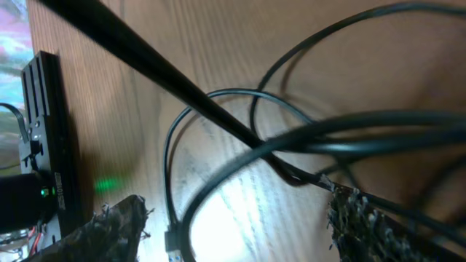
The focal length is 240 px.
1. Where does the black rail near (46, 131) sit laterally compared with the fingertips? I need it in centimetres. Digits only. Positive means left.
23.1
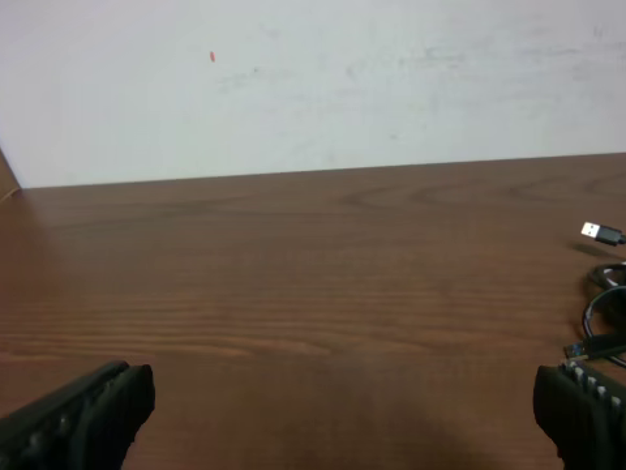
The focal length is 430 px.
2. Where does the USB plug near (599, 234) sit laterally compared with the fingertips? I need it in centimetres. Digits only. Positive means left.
-22.3
